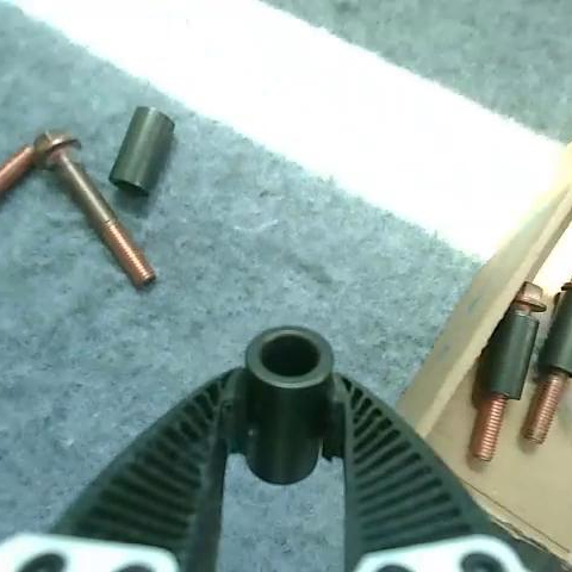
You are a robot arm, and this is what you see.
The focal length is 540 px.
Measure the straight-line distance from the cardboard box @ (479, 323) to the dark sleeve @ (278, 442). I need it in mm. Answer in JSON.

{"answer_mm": 99}

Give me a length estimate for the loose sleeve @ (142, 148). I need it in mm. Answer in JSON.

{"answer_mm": 36}

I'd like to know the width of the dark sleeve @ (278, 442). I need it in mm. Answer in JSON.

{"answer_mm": 19}

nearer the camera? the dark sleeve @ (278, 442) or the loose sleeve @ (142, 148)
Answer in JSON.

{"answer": "dark sleeve"}

